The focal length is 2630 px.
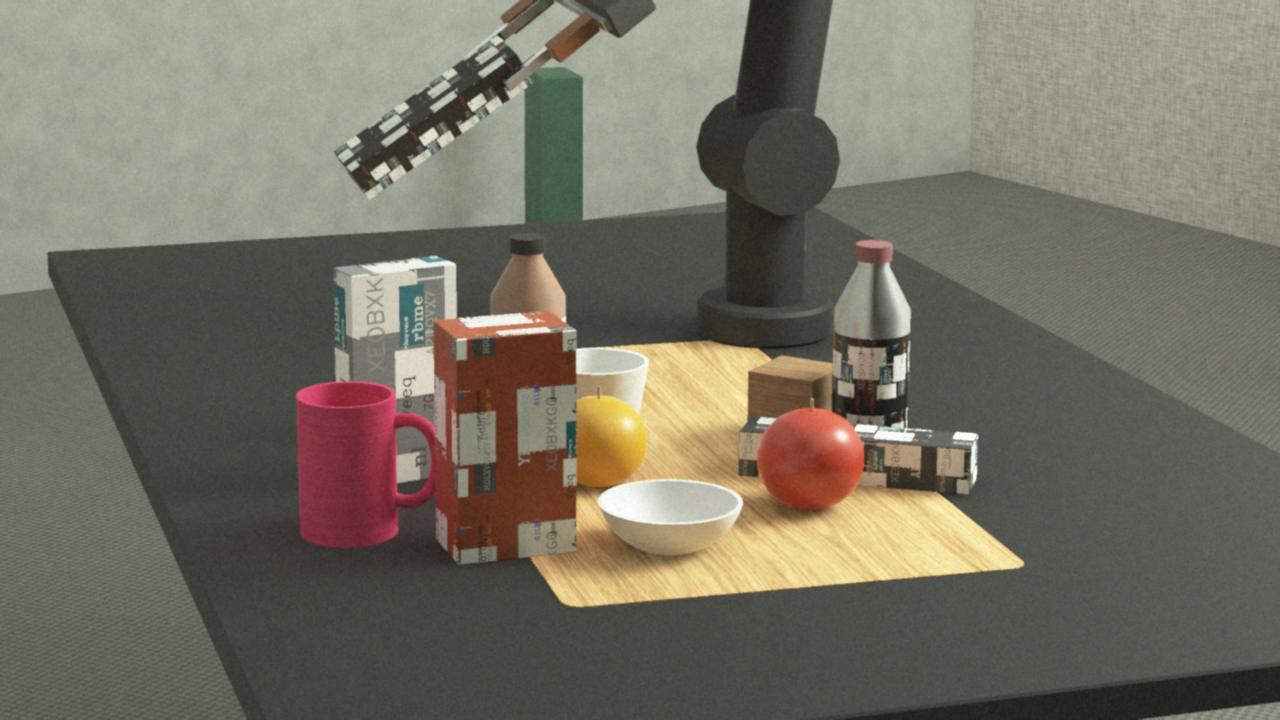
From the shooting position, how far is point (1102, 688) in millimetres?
1718

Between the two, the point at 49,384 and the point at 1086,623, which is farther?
the point at 49,384

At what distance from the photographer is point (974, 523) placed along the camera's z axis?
203.4cm

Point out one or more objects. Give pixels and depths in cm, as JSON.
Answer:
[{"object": "mug", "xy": [353, 463], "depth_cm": 195.6}, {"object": "box", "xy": [505, 436], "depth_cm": 191.9}]

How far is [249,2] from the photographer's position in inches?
226.06

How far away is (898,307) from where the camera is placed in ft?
7.074

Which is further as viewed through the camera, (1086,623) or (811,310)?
(811,310)

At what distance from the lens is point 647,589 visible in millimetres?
1884

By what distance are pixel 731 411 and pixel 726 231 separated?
299 millimetres

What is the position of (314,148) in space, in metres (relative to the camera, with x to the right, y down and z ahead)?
(-0.731, -0.475, 5.908)

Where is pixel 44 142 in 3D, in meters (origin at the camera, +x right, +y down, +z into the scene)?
(-1.256, -0.459, 5.551)

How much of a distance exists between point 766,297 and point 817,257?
0.395 m

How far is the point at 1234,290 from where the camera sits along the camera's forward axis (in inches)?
223.85

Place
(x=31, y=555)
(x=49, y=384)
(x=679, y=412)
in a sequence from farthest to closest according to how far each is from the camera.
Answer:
1. (x=49, y=384)
2. (x=31, y=555)
3. (x=679, y=412)

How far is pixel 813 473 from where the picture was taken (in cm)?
202.2

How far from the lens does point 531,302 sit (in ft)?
7.261

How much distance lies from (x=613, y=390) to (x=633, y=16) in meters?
0.411

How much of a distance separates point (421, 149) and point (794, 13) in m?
0.383
